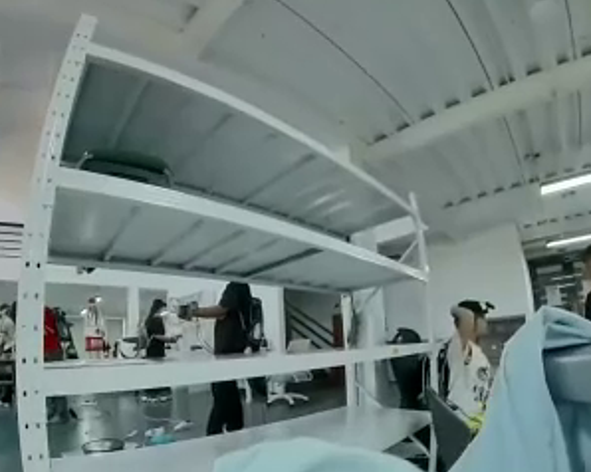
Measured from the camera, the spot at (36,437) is 32 centimetres away.
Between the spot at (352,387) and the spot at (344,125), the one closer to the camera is the spot at (352,387).
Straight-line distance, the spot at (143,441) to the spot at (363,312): 209 centimetres.
